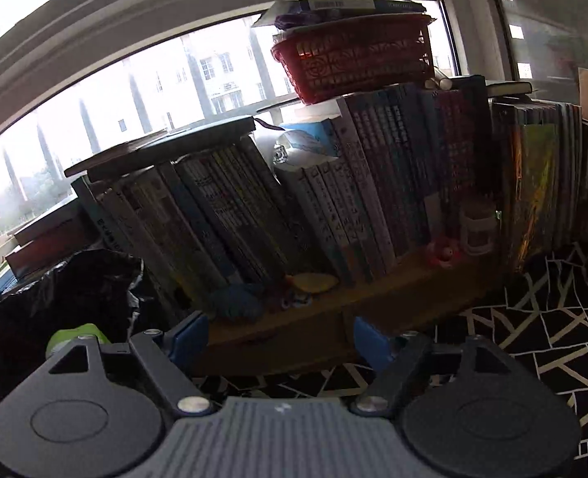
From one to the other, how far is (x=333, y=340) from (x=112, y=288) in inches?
10.91

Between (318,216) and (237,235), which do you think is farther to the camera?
(237,235)

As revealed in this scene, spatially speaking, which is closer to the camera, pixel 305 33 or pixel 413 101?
pixel 305 33

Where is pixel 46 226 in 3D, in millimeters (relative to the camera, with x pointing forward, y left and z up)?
(279, 297, 16)

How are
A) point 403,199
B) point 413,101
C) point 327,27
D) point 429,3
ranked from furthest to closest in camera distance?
point 429,3
point 403,199
point 413,101
point 327,27

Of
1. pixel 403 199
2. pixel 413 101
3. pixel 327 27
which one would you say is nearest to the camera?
pixel 327 27

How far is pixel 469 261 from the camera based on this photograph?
1.213 ft

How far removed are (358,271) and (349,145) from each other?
0.504ft

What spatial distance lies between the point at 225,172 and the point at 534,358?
18.01 inches

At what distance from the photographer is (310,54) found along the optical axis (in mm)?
317

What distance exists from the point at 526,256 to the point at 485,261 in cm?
7.4

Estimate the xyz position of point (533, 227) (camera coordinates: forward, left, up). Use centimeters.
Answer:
(34.6, -34.9, 1.8)

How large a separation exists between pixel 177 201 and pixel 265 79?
1.027 ft

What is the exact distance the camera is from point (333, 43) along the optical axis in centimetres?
30.8

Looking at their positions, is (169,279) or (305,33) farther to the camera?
(169,279)

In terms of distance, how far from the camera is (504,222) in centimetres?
36.1

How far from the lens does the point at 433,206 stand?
1.288ft

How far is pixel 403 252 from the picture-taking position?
0.402m

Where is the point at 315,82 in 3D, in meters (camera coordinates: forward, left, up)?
(0.338, -0.027, 0.190)

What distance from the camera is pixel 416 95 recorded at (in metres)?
0.333

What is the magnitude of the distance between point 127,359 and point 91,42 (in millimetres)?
499

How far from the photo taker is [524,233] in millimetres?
348

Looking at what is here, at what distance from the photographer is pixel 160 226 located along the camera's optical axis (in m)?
0.354
